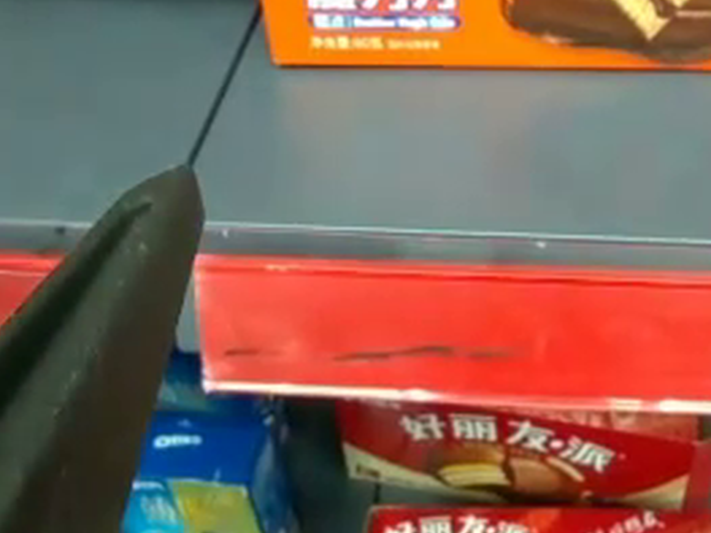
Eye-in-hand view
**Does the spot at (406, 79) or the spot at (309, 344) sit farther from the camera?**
It's the spot at (406, 79).

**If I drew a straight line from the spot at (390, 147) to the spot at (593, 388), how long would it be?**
Best guess: 9.4 cm.

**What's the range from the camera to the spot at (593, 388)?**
About 23.6 cm from the camera.

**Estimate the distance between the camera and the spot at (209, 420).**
Close to 54.0 cm.

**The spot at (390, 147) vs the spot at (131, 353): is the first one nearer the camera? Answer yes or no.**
no

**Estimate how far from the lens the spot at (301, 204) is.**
Somewhere near 25.7 cm.

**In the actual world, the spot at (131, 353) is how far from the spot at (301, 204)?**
Around 15.8 cm.

